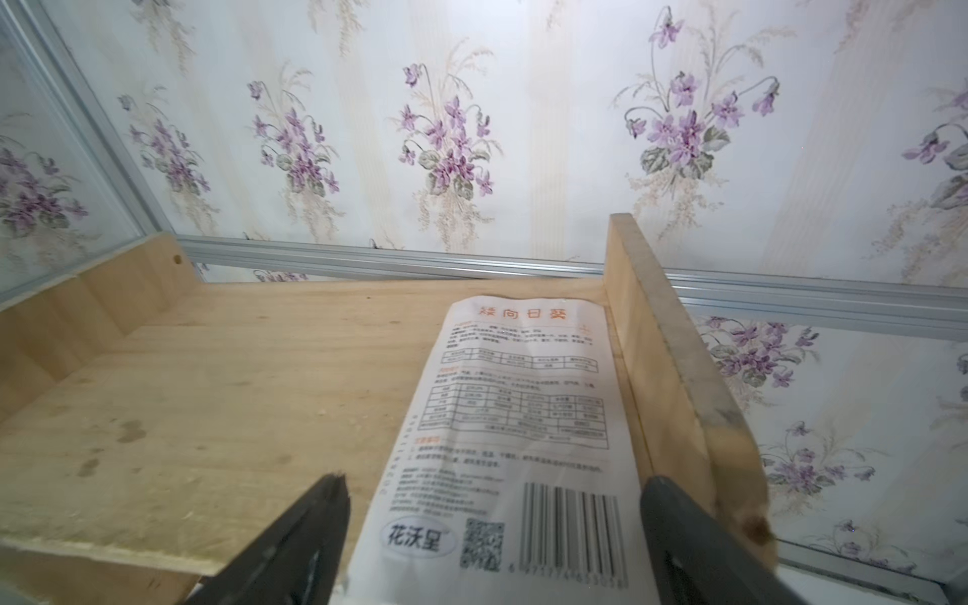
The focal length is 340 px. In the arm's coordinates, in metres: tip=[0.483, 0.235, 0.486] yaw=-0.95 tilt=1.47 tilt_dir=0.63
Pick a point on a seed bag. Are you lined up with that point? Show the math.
Seed bag: pixel (524, 398)
Where the gripper would land if it went straight down: (501, 575)
Error right in the picture ≈ 0.014 m
Error up in the picture ≈ 0.073 m
Picture right, in the arm's axes = (cos(yaw), sin(yaw)) = (cos(-0.95), sin(-0.95)) = (0.582, -0.813)
Picture up, in the arm's axes = (-sin(yaw), cos(yaw)) = (0.813, 0.582)
Move = error right × picture right + error up × picture up = 0.014 × (0.582, -0.813) + 0.073 × (0.813, 0.582) = (0.067, 0.031) m
Target = tip + move = (0.483, 0.235) + (0.067, 0.031) = (0.550, 0.266) m
Length of the move = √(0.067² + 0.031²) = 0.074 m
Lined up (within 0.02 m)? 0.074 ≥ 0.02, so no
